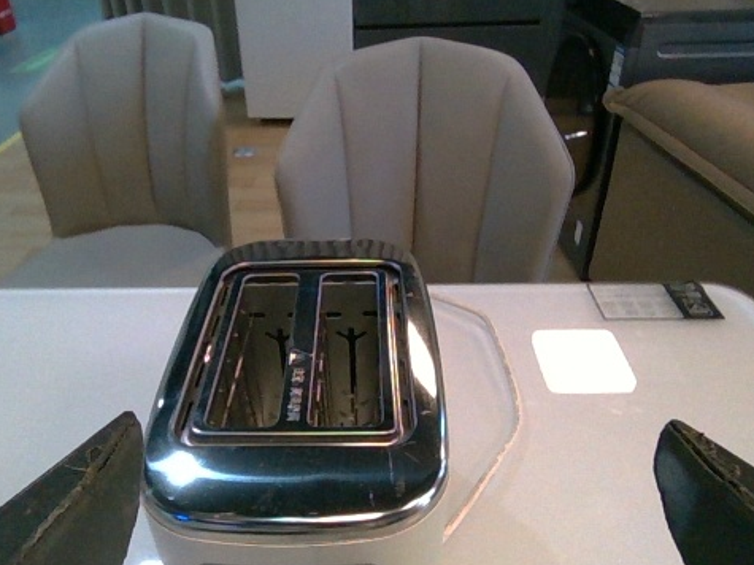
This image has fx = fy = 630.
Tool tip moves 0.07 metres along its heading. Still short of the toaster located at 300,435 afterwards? yes
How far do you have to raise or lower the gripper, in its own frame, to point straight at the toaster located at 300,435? 0.139 metres down
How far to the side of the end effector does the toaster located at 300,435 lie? 0.030 metres left
